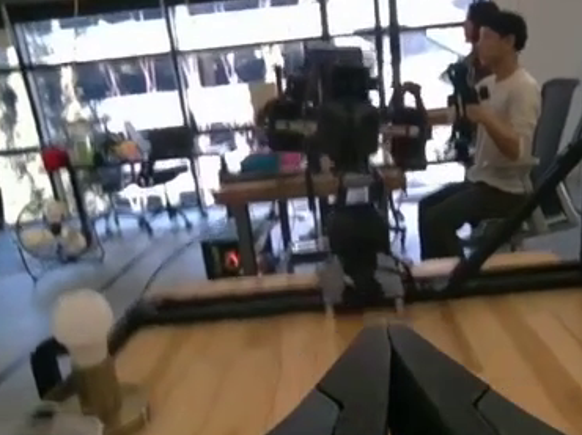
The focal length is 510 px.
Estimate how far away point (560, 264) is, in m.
0.829
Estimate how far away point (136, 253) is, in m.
4.275
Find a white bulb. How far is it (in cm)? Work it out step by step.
Position in the image: (81, 314)
Edge pixels: (83, 289), (83, 366)
Size in pixels = 366 - 289 = 77 px
Physical size ≈ 7.9 cm
Distance = focal length · physical size / size in pixels = 510 · 7.9 / 77 = 52.3 cm
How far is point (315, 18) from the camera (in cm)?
404.7
